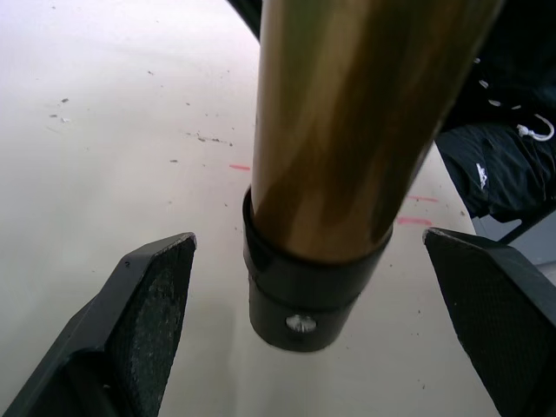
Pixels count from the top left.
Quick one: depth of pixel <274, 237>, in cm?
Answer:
7.3cm
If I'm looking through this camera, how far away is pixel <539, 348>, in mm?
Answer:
60mm
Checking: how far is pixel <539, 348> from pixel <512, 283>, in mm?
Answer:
12mm
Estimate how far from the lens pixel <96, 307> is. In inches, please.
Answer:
2.4in
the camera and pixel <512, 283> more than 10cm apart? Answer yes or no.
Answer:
No
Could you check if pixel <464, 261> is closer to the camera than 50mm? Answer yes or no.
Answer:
No
